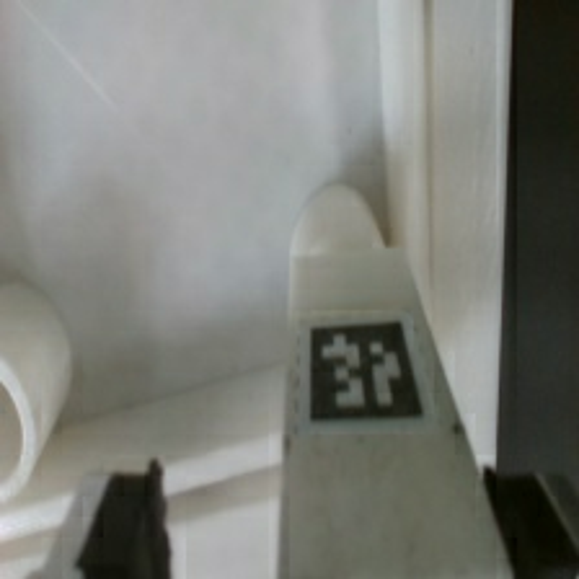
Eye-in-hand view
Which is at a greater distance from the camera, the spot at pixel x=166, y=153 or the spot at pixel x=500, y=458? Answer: The spot at pixel x=500, y=458
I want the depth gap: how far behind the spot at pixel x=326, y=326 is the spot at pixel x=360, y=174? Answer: About 4.2 centimetres
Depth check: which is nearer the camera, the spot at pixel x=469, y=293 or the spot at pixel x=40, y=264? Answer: The spot at pixel x=469, y=293
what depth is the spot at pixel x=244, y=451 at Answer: About 14.0 centimetres
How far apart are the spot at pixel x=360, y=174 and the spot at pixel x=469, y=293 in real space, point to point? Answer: About 4.2 centimetres
